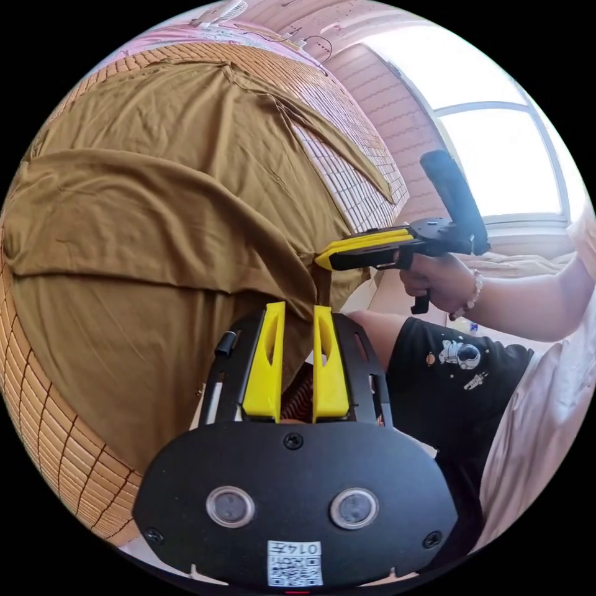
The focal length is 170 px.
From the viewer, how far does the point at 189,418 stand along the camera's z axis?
13.3cm

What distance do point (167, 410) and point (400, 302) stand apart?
1697 mm

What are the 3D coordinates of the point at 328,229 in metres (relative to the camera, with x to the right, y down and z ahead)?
(0.047, -0.131, 0.292)

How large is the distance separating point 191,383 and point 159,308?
0.262 ft

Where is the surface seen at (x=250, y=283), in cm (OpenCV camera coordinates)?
(-5.5, -2.1, 18.0)

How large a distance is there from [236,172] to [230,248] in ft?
0.367

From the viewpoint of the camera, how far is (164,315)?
0.134 meters

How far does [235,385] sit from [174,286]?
130 millimetres

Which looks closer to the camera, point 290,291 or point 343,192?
point 290,291

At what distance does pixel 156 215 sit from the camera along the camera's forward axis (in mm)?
119

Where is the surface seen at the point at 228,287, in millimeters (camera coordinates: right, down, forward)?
(-75, -16, 169)

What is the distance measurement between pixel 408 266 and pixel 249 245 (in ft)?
0.578

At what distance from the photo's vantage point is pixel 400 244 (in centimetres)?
15.5

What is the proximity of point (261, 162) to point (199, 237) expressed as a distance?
0.158m

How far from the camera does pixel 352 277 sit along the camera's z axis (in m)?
0.343

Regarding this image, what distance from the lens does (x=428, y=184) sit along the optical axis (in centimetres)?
108.3

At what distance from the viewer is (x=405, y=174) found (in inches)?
45.55

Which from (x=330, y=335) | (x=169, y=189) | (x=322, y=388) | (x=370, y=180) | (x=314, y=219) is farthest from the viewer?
(x=370, y=180)

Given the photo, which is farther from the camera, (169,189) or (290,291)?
(290,291)

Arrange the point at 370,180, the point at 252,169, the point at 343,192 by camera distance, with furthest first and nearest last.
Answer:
1. the point at 370,180
2. the point at 343,192
3. the point at 252,169

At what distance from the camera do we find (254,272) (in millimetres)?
184

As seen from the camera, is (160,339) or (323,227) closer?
(160,339)

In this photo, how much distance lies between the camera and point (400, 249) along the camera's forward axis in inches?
6.18
